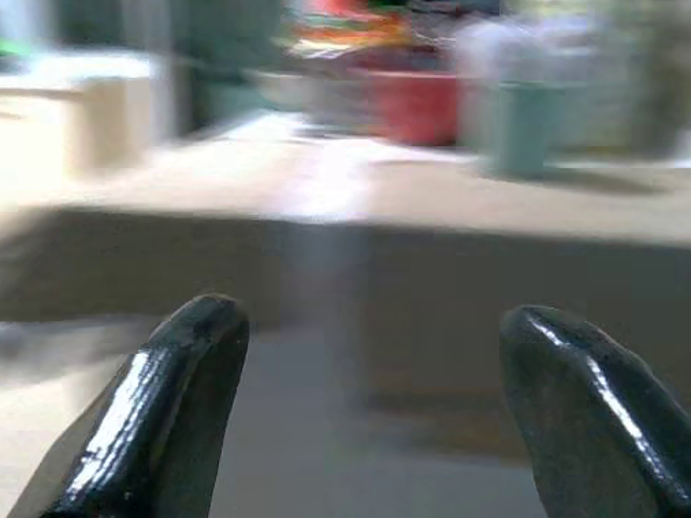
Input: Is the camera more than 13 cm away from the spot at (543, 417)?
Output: no
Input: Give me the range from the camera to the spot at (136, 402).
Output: 6.5 cm
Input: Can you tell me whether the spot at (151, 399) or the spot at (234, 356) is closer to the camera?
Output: the spot at (151, 399)
